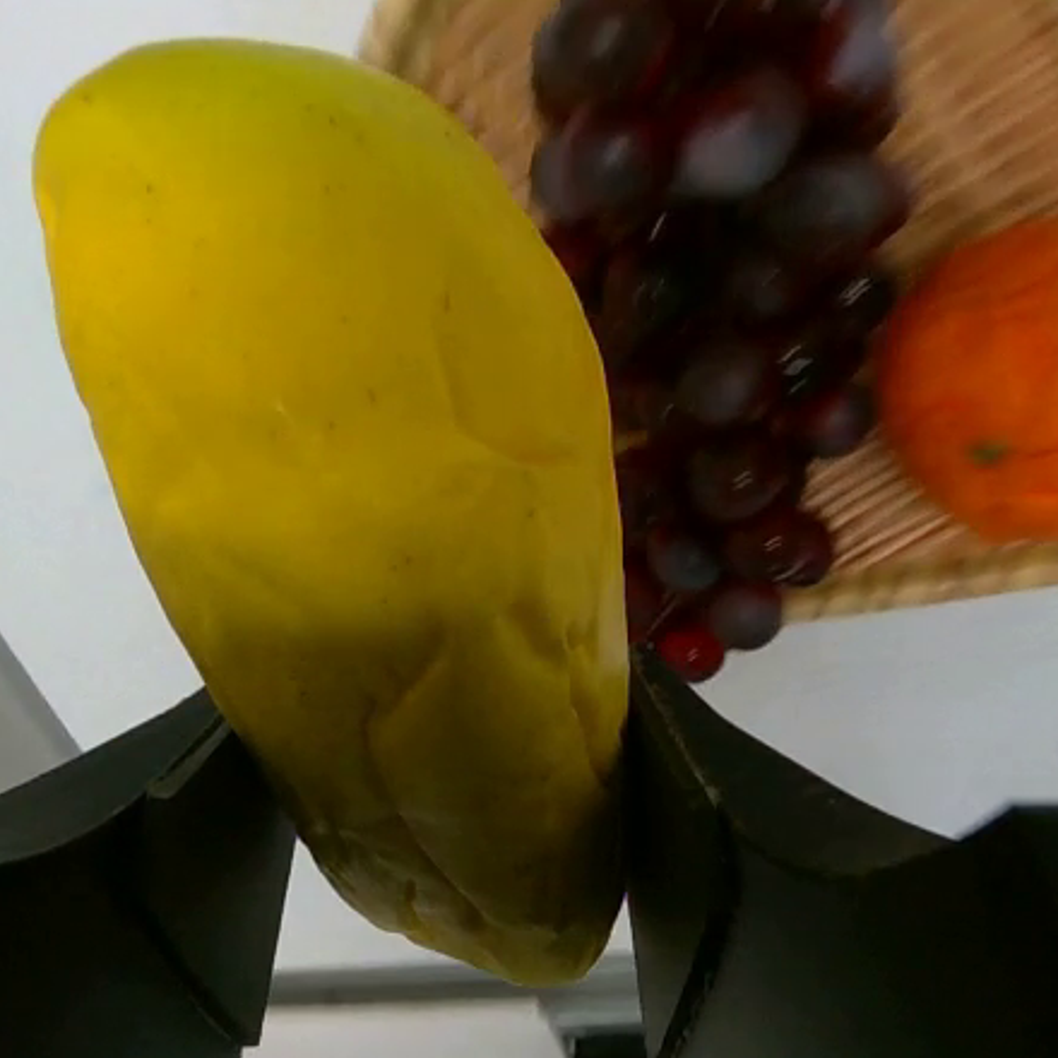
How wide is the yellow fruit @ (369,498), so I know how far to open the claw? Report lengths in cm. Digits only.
4.8
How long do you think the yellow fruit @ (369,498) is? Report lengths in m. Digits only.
0.109
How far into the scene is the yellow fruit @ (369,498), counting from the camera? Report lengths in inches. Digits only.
3.2
